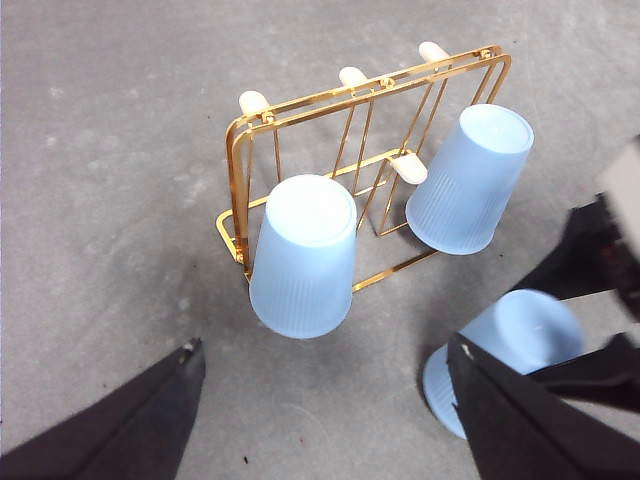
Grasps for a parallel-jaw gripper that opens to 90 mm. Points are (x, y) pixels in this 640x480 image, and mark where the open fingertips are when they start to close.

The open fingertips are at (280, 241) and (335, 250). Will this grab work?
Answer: No

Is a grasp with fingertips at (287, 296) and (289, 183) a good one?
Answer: No

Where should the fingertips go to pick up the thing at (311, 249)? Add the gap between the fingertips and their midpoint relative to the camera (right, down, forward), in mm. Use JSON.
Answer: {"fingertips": [[245, 236], [368, 259]], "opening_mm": 83, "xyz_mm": [-14, 5, 301]}

